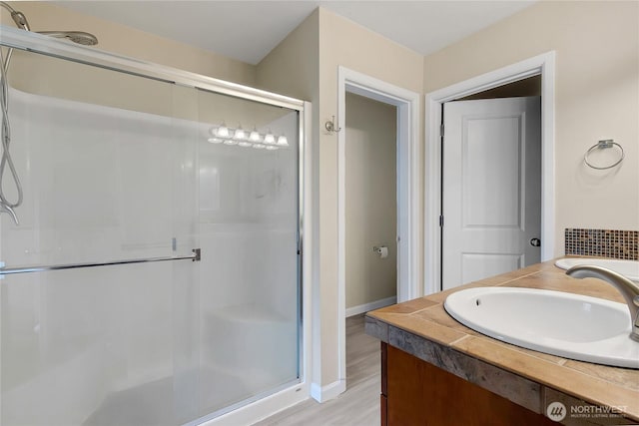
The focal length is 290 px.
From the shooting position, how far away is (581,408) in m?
0.40

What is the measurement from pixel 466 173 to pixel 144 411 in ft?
8.52

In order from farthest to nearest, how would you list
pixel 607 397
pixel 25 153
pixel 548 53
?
pixel 548 53 → pixel 25 153 → pixel 607 397

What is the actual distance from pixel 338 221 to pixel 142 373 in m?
1.41

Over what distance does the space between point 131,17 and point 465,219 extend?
2790mm

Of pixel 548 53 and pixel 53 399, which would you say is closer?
pixel 53 399

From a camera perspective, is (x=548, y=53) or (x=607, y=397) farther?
(x=548, y=53)

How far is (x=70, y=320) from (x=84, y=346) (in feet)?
0.50

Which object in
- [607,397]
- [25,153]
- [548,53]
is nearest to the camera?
[607,397]

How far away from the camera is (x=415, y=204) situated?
7.70ft

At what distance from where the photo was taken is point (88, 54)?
1.33 meters

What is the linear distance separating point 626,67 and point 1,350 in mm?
3316

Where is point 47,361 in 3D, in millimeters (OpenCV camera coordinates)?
(-1335, 730, 1429)

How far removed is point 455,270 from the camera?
7.58 feet

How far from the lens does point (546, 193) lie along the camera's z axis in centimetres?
175

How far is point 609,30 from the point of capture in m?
1.54

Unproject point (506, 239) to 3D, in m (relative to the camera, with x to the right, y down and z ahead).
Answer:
(1.38, 0.20, 2.15)

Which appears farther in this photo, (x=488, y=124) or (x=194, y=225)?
(x=488, y=124)

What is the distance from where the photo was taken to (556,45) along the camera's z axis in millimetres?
1721

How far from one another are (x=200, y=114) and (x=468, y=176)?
1952mm

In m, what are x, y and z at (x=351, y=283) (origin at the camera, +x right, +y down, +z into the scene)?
(0.36, 0.78, 3.21)

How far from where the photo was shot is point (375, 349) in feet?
8.04

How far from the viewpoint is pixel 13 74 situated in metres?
1.31
